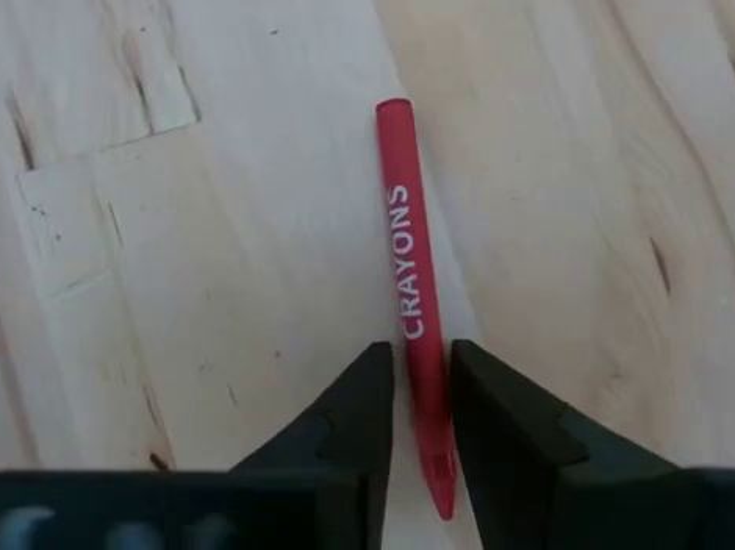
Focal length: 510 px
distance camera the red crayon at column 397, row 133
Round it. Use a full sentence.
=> From where the picture was taken, the red crayon at column 397, row 133 is about 9 centimeters away.
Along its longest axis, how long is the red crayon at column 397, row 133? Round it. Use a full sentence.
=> The actual length of the red crayon at column 397, row 133 is close to 8 centimeters.
